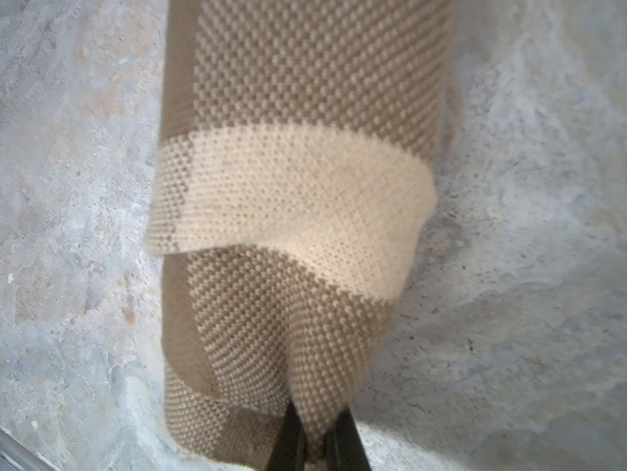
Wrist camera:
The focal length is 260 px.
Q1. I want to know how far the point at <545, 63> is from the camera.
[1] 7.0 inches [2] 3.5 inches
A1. [2] 3.5 inches

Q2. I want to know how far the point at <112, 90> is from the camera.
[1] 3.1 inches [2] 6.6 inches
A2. [2] 6.6 inches

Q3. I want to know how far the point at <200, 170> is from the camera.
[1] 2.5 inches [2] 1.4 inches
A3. [1] 2.5 inches

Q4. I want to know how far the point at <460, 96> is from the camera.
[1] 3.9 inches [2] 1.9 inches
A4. [1] 3.9 inches

